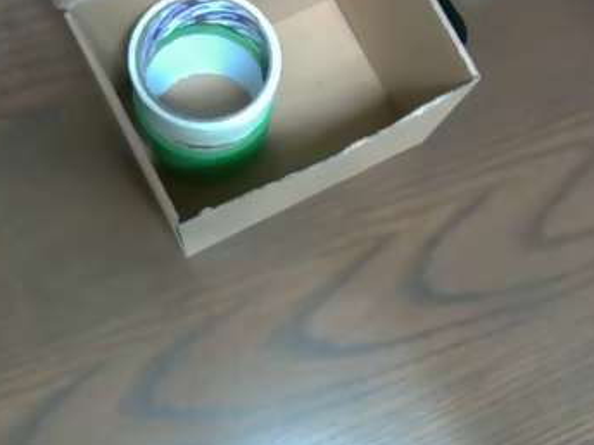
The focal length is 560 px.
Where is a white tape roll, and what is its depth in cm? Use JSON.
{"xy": [206, 35], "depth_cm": 35.9}
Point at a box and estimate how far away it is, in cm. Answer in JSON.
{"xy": [379, 76], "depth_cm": 41.2}
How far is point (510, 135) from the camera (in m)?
0.416
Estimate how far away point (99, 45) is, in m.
0.345
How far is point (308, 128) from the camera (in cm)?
40.6
